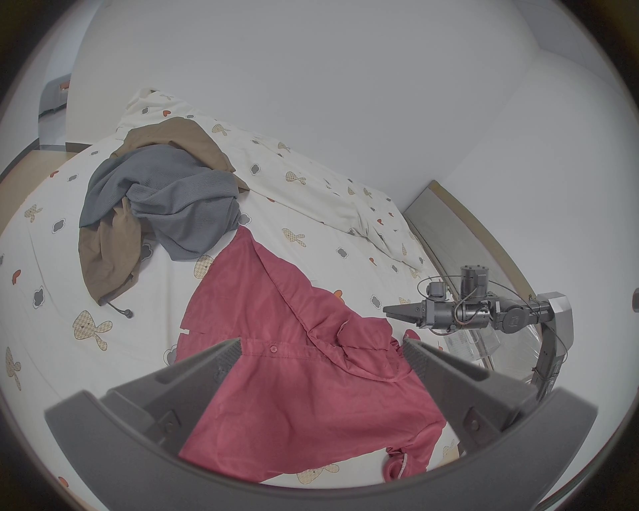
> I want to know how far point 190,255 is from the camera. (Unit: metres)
0.291m
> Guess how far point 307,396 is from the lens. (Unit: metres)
0.241m
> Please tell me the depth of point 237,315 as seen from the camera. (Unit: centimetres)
27.4cm
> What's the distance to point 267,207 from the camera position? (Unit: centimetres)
53.5cm
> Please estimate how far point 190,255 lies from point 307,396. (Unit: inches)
13.2in
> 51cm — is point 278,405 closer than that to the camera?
yep
